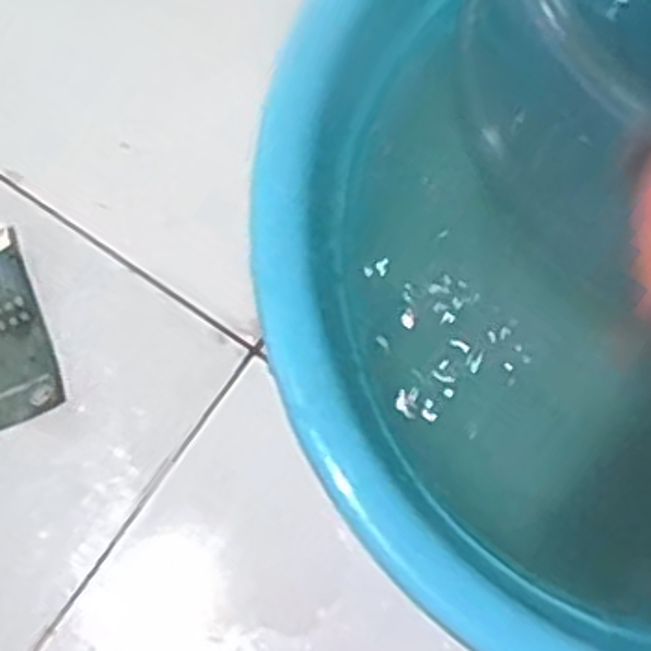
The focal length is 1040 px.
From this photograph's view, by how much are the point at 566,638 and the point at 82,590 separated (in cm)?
28.3

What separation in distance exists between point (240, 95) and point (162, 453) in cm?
23.0

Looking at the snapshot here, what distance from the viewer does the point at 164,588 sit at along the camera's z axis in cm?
58.2

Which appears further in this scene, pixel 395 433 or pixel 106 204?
pixel 106 204

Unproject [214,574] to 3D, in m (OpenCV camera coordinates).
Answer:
(-0.063, 0.141, 0.588)

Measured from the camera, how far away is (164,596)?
581 millimetres

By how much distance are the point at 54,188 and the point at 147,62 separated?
100 millimetres

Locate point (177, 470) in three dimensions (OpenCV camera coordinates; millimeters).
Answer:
(-85, 83, 601)

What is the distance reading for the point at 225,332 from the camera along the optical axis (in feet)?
2.039

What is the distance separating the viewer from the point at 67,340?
62.0 cm

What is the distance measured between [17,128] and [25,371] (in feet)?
0.509

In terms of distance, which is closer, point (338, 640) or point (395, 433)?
point (395, 433)

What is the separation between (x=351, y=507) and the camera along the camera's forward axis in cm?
43.5

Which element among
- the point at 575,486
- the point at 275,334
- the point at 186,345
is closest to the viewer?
the point at 275,334

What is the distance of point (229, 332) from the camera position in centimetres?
62.2

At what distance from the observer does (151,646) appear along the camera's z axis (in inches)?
22.74

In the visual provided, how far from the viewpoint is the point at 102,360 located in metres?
0.619

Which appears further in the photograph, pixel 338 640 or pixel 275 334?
pixel 338 640

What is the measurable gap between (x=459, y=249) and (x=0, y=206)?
0.287m

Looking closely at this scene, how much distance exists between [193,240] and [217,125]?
0.077 meters

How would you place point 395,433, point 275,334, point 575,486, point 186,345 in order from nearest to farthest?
point 275,334, point 395,433, point 575,486, point 186,345

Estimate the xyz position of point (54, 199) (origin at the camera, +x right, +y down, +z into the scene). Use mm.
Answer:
(-165, -77, 641)

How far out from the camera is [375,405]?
19.45 inches
